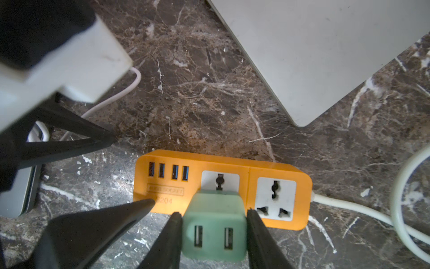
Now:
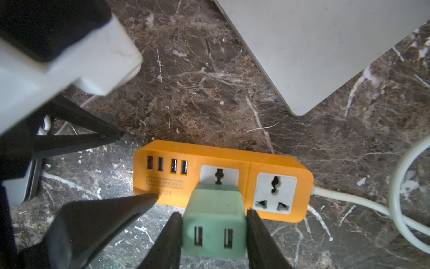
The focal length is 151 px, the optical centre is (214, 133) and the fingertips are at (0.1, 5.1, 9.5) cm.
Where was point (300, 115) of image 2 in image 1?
[302, 126]
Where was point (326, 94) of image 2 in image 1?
[329, 104]
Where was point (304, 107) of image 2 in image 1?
[306, 118]
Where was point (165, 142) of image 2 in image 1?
[166, 151]
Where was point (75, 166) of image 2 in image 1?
[74, 177]
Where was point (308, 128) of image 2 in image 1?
[311, 138]
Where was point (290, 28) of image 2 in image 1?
[292, 38]
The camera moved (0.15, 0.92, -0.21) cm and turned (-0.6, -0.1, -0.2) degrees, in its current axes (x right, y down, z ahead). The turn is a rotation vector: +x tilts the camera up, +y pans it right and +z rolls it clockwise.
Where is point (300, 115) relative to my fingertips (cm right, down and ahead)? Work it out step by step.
Match in image 1: (302, 126)
Lens distortion: small, but non-square pixels can throw off triangulation
Estimated depth: about 15.4 cm
Right of the camera = (x - centre x) * depth / focal length = (300 - 214) * 15.4 / 151 = 8.8 cm
Down from the camera = (y - centre y) * depth / focal length = (115 - 133) * 15.4 / 151 = -1.8 cm
From the fingertips = (right, down, depth) - fingertips = (8.8, -1.8, 15.4) - (0.1, 5.1, 9.5) = (8.7, -6.9, 5.9) cm
Between the fingers? no
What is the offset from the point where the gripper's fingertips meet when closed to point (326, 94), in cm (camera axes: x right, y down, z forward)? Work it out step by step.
Match in image 1: (329, 104)
Lens distortion: small
Without the rotation = (329, 104) rotated by (0.6, 0.1, 0.2) degrees = (330, 103)
Parallax in y = 103 - 94 = 9 px, too small to triangulate
Estimated depth: about 14.9 cm
Right of the camera: about 11.1 cm
Down from the camera: about -3.6 cm
From the fingertips = (right, down, depth) - fingertips = (11.1, -3.6, 14.9) - (0.1, 5.1, 9.5) = (11.0, -8.7, 5.4) cm
Between the fingers? no
